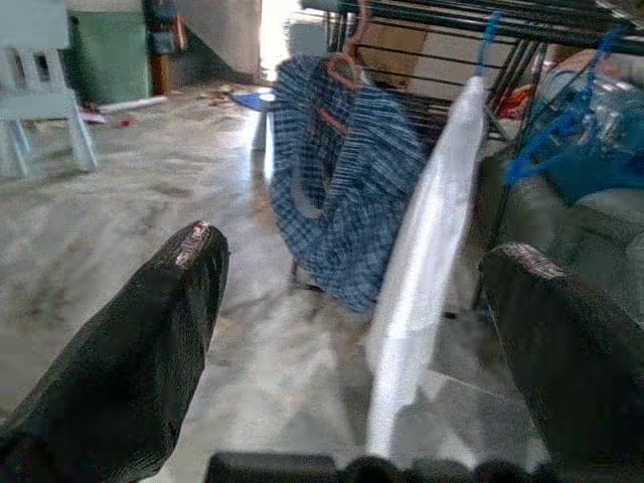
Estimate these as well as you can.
> is the white cloth seen at <419, 262> further away than 1000 millimeters from cam
No.
> i need the depth for the blue plaid shirt seen at <346, 181>
Answer in mm. Tell me briefly.
618 millimeters, roughly.
> If I drew a straight line from the spot at pixel <303, 76> to the white cloth seen at <419, 262>, how long would it be, in mm? Tell me briefly.
Around 348 millimeters, point to point.
